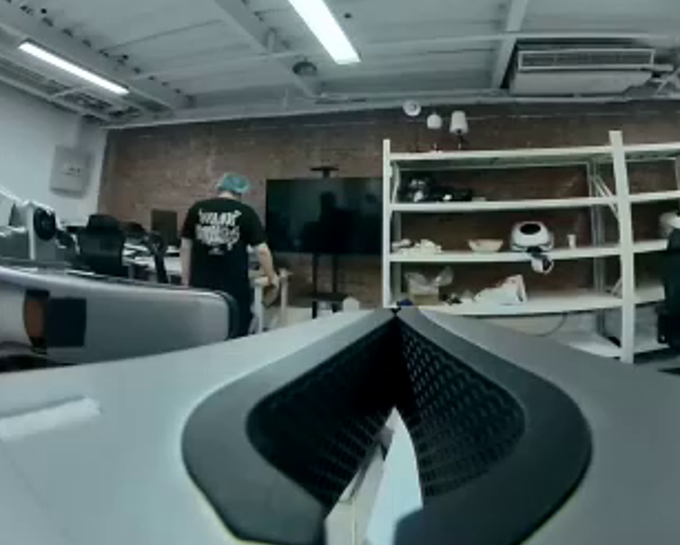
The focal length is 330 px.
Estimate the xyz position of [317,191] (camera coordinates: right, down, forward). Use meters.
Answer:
(-0.217, -0.732, 3.067)

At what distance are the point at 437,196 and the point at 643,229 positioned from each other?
2.097 meters

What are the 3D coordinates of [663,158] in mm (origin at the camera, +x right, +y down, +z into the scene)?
(3189, -862, 2260)

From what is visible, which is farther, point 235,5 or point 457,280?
point 457,280

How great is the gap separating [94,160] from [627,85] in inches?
281.00

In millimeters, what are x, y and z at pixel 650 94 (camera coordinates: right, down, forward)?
(3083, -1522, 2105)

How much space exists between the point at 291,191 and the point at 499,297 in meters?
2.080

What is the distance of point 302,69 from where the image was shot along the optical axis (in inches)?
88.70

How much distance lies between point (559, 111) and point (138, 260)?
15.630ft

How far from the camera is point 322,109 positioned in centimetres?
334.0

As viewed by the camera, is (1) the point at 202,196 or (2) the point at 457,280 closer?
(2) the point at 457,280

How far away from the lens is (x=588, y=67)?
189.0 cm

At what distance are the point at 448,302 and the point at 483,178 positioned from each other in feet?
4.075

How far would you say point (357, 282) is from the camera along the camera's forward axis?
352.9cm

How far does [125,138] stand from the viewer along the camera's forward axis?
449.9cm

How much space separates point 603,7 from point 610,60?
1.687ft

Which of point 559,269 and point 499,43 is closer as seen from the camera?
point 499,43

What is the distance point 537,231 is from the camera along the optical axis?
2404 millimetres

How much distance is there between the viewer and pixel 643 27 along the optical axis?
1515 millimetres

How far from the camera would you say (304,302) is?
3676 millimetres

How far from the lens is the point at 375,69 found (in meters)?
2.901
